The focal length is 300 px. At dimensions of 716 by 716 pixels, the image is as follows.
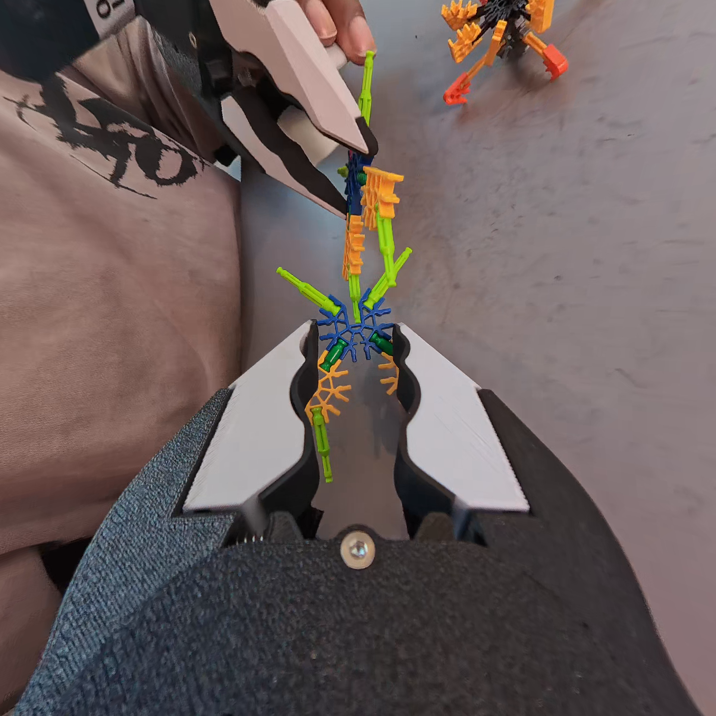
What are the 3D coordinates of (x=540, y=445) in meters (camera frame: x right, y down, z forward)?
(0.046, 0.022, 0.076)

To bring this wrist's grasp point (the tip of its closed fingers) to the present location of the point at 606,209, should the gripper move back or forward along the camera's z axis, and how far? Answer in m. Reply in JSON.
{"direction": "back", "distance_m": 0.028}

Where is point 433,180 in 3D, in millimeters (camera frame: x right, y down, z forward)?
(45, -106, 179)

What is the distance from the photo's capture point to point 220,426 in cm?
8.1

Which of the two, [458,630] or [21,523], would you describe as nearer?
[458,630]

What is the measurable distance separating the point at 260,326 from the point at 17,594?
23.7 cm

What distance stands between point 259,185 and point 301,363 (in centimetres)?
28.4

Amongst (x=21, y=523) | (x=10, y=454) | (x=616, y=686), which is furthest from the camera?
(x=21, y=523)

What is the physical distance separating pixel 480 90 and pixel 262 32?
0.117 meters

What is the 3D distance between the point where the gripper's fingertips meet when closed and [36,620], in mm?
293

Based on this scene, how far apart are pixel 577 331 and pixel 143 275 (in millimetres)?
287

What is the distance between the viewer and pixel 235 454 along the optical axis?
73 mm

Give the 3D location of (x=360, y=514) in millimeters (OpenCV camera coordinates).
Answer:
(1, 91, 175)

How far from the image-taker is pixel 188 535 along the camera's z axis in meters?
0.058

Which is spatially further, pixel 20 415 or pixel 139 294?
pixel 139 294

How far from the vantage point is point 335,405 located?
0.199 m

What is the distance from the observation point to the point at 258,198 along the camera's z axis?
305mm

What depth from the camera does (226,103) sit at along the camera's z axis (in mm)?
175

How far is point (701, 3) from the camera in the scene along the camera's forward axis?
11.6cm

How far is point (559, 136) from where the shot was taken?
140mm

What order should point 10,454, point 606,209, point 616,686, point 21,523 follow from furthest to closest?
point 21,523 → point 10,454 → point 606,209 → point 616,686

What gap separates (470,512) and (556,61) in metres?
0.189

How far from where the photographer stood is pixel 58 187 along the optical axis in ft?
0.700

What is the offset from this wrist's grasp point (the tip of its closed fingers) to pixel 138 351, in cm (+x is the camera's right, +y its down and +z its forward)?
(-16.2, 0.9, 6.9)

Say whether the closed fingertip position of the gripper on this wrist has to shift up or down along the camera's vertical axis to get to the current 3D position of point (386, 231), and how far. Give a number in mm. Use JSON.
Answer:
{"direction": "up", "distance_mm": 39}

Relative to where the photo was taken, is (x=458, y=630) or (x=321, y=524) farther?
(x=321, y=524)

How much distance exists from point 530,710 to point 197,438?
0.078 meters
